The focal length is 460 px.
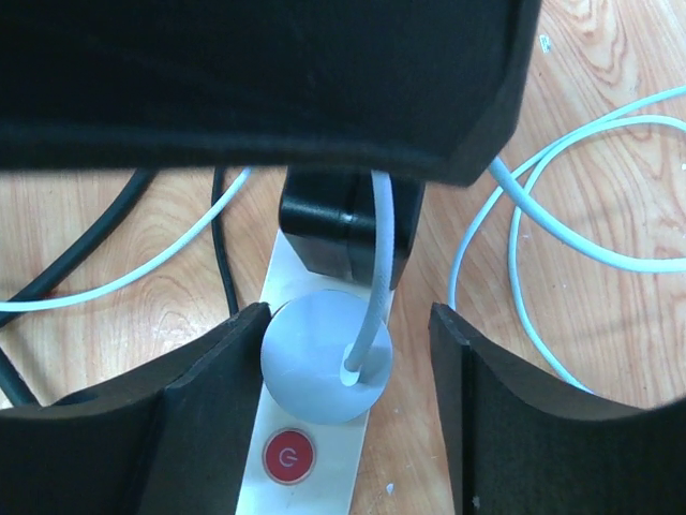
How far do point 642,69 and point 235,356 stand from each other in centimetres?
21.7

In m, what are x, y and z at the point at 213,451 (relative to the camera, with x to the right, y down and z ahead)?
(-0.027, 0.040, 0.097)

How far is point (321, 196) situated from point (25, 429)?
66mm

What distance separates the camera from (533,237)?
190mm

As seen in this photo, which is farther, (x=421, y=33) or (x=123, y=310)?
(x=123, y=310)

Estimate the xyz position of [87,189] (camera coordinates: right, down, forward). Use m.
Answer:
(-0.112, -0.030, 0.207)

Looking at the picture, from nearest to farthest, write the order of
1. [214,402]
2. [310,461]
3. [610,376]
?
[214,402] < [310,461] < [610,376]

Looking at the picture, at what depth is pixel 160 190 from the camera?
20.5 centimetres

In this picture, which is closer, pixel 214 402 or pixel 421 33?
pixel 421 33

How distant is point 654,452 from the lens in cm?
3.9

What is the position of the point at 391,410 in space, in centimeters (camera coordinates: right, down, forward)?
(1.9, 6.0, 18.0)

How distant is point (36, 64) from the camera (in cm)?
2.9

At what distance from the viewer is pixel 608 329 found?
0.181 metres

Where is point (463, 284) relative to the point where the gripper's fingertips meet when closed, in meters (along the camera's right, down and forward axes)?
(0.048, -0.007, 0.039)

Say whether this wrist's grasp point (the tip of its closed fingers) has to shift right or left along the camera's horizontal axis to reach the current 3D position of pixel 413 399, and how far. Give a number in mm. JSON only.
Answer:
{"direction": "right", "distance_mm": 26}

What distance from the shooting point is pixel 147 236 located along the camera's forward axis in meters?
0.201

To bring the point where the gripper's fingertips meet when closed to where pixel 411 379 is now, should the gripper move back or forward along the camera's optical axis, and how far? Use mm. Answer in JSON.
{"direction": "forward", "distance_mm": 33}

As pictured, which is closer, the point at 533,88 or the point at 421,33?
the point at 421,33

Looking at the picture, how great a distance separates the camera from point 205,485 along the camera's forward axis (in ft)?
0.304

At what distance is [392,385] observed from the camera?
18.2 centimetres

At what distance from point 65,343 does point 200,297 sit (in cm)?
5.8

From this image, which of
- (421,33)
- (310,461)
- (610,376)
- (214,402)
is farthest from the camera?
(610,376)

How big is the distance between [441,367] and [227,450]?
0.193 ft

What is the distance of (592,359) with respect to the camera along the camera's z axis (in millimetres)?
179

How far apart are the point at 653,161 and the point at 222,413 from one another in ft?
0.660

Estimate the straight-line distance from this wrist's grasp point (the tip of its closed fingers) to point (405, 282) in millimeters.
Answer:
48

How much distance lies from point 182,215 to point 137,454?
0.490ft
